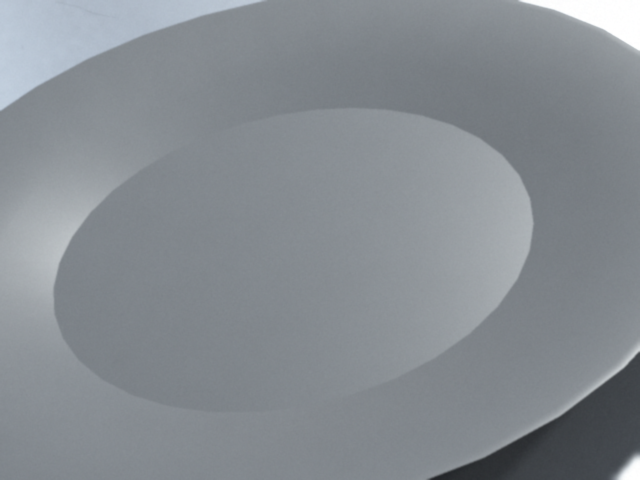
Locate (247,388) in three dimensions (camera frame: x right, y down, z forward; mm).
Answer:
(-21, 42, 471)

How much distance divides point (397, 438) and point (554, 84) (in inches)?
6.64

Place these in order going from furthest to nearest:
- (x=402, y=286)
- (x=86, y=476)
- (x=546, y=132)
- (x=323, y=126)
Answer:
(x=323, y=126), (x=546, y=132), (x=402, y=286), (x=86, y=476)

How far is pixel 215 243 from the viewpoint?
52.9 centimetres

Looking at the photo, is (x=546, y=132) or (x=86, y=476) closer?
(x=86, y=476)

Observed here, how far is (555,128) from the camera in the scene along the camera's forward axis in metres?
0.536

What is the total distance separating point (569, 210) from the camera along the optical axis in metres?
0.503

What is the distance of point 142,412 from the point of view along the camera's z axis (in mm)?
468

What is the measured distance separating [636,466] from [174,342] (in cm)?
14.4

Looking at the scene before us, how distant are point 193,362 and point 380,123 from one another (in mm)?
126

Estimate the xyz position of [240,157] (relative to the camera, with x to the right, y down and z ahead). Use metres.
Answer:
(-0.027, -0.028, 0.566)

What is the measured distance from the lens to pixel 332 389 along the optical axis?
0.464 metres

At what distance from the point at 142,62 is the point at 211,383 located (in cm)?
17.0

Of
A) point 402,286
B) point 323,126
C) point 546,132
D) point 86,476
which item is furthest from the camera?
point 323,126

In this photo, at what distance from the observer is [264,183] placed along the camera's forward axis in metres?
0.551

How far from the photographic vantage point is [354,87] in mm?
583

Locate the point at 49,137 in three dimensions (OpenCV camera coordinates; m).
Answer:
(-0.094, -0.036, 0.580)

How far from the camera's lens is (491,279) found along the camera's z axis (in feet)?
1.606

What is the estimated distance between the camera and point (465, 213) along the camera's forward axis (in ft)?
1.698

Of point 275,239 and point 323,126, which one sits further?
point 323,126

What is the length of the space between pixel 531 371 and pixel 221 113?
0.622ft

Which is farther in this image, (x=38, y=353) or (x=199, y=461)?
(x=38, y=353)

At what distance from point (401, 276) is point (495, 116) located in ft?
0.270
